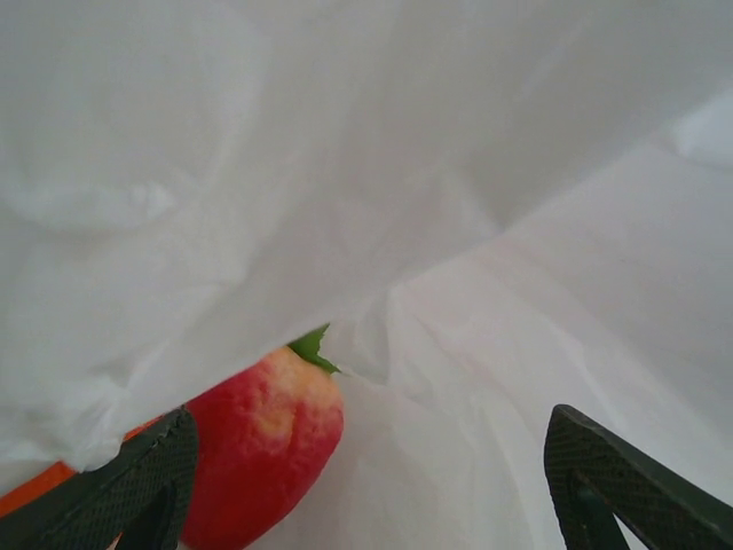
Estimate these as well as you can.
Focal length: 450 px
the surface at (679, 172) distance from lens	0.396 m
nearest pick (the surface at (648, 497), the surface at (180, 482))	the surface at (648, 497)
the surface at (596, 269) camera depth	0.416 m
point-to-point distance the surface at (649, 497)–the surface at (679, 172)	0.431 m
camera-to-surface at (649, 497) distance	0.061 m
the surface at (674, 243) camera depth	0.391 m
